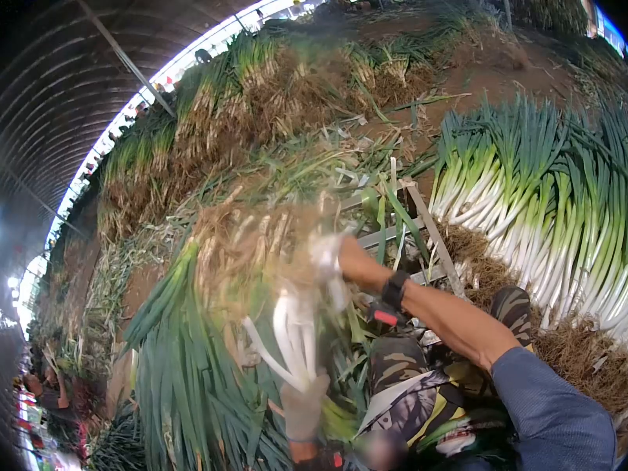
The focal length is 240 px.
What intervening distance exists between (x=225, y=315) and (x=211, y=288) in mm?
117

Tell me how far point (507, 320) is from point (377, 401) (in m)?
0.302

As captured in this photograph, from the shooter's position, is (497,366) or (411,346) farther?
(411,346)

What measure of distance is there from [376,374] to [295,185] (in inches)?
39.00

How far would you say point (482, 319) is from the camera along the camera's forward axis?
0.254 meters

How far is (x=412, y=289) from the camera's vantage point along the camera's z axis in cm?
33.9

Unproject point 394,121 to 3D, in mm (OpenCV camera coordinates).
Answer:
(507, -737, 1356)

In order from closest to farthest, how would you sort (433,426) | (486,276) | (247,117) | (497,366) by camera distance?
1. (497,366)
2. (433,426)
3. (486,276)
4. (247,117)

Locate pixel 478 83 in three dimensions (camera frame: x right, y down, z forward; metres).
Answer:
(1.214, -1.180, 1.231)

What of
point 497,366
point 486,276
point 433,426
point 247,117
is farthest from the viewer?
point 247,117

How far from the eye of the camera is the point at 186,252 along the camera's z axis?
0.690 meters

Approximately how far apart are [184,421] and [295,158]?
1413 millimetres

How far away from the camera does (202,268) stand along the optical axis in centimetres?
67.4

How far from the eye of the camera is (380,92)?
141.6 cm

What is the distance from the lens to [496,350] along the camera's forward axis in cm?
21.9

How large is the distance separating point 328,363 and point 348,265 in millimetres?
328

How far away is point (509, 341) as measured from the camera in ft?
0.698

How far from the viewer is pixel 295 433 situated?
293 millimetres

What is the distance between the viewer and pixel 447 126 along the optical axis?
104.9 cm

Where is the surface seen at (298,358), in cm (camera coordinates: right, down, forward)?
(-2.6, 19.4, 34.7)

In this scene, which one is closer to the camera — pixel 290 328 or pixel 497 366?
pixel 497 366

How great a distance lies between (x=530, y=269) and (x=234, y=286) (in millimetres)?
873
